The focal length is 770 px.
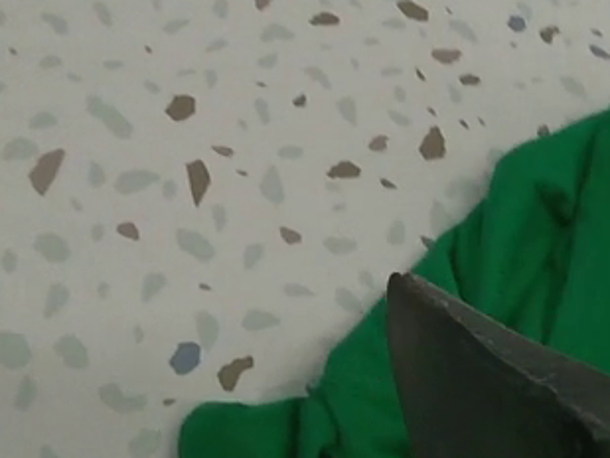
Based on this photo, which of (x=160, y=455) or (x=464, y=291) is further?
(x=464, y=291)

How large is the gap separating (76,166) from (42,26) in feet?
0.301

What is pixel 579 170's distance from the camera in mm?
417

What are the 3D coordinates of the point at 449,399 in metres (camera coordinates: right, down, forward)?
(0.021, 0.025, 0.119)

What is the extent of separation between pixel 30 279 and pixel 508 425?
0.888 ft

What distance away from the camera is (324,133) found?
0.414 m

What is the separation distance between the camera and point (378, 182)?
0.409m

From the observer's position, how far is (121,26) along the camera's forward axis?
41.0 centimetres

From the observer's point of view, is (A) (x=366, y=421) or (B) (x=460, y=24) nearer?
(A) (x=366, y=421)

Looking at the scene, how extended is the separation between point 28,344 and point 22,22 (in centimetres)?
18.1

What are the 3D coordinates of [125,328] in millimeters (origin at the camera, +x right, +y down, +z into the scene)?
(-78, 43, 330)

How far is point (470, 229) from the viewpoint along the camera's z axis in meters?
0.386

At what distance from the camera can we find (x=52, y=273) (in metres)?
0.332

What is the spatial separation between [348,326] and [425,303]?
236 millimetres

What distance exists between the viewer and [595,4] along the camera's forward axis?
0.535m

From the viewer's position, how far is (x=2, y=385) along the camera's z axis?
303 mm

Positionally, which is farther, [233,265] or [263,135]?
[263,135]

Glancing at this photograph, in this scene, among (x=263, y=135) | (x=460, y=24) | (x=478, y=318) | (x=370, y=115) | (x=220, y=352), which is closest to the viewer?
(x=478, y=318)

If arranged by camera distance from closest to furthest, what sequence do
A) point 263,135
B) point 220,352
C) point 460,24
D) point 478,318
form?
1. point 478,318
2. point 220,352
3. point 263,135
4. point 460,24

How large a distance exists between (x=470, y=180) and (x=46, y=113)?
0.743ft

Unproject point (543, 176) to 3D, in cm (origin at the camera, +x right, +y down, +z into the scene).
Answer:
(11.8, -2.7, 40.2)

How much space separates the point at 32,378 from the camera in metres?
0.309

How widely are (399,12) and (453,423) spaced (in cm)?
39.7
